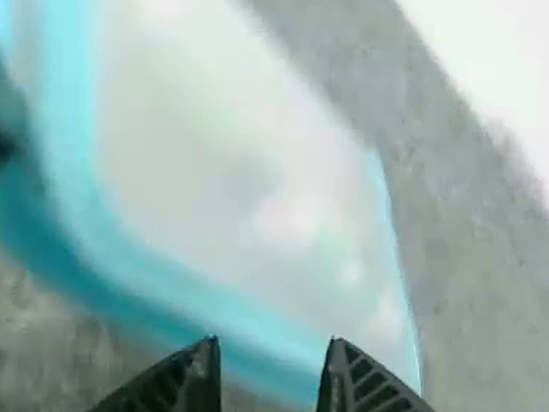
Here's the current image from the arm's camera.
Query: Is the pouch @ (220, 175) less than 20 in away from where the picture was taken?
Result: yes
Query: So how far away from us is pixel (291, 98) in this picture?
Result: 325 mm
